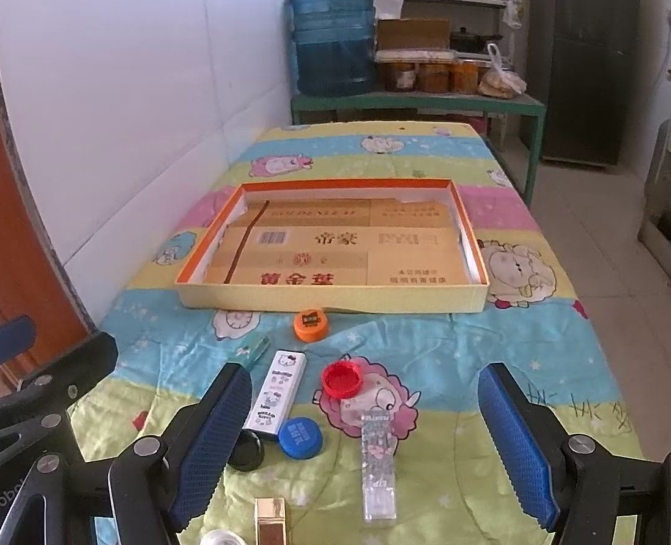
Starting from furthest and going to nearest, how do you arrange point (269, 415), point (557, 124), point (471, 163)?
point (557, 124)
point (471, 163)
point (269, 415)

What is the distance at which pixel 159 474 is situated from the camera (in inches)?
2.73

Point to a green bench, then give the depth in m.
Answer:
(418, 102), 1.047 m

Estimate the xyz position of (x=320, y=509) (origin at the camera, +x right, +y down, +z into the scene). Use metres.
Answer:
(-0.013, 0.151, 0.207)

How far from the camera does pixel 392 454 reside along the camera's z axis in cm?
22.0

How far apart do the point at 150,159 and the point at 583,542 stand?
548 mm

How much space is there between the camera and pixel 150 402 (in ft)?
0.914

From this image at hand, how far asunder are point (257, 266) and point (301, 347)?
13.0 centimetres

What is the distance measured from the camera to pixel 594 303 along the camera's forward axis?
1.013m

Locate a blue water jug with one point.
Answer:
[333, 33]

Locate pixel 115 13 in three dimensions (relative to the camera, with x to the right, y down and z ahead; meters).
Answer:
(-0.277, -0.310, 0.320)

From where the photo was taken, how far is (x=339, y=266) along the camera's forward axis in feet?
1.320

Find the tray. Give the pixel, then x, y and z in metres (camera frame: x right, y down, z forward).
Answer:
(332, 301), at (-0.003, 0.026, 0.341)

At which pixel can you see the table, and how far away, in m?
[577, 370], 0.265 m

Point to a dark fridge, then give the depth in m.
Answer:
(586, 46), 1.425 m

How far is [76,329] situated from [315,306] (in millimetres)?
264

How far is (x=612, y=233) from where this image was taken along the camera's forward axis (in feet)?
4.306

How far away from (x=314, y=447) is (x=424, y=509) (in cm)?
8.5

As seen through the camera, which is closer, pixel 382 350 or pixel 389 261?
pixel 382 350

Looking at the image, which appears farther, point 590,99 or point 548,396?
point 590,99

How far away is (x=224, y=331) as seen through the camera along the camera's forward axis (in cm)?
34.3

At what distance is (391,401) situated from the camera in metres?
0.269
